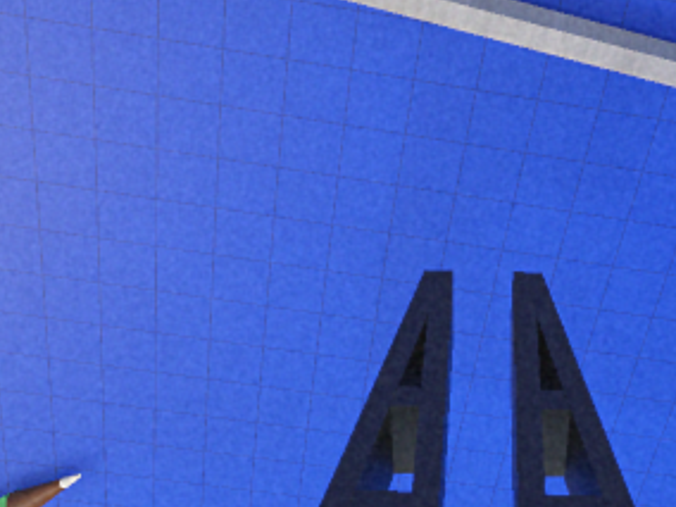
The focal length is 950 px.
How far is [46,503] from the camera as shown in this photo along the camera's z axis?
0.918 ft

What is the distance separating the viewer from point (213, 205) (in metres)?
0.215

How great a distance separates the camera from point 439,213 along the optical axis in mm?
209

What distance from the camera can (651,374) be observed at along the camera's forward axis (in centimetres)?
22.9

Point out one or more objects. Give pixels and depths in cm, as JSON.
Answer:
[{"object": "pencil", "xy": [470, 10], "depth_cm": 17.2}]

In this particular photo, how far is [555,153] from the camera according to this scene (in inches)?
7.73

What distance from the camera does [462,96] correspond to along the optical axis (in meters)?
0.191

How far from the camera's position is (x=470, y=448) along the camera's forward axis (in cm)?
25.0

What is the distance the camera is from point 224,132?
20.4cm
